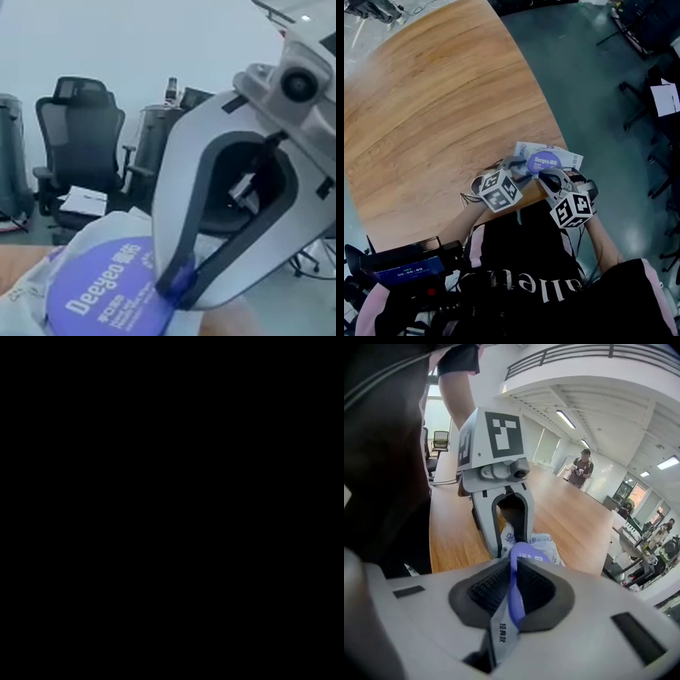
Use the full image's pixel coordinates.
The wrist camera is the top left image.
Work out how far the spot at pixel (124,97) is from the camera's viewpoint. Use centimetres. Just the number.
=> 233.9
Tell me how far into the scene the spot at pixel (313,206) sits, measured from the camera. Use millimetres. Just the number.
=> 105
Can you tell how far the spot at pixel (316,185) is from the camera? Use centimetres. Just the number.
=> 11.0
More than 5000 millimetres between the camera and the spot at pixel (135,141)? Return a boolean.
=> False
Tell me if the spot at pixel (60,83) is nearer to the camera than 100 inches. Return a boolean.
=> True
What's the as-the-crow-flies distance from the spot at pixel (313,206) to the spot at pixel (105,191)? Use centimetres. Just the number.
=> 152.7
